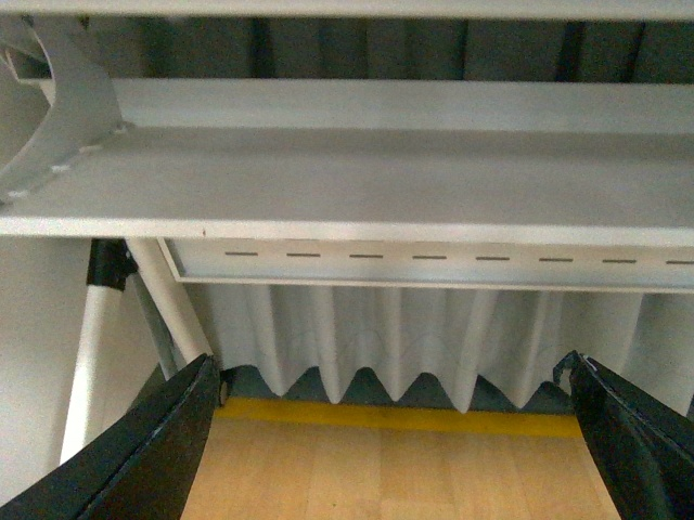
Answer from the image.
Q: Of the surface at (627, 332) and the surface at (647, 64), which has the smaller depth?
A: The surface at (647, 64)
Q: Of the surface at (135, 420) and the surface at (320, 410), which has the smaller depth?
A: The surface at (135, 420)
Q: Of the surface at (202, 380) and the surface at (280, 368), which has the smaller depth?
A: The surface at (202, 380)
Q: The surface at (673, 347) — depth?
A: 66.0 centimetres
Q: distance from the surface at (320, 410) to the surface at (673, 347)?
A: 60.1 centimetres
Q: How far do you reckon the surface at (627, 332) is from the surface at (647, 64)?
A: 38.9 centimetres
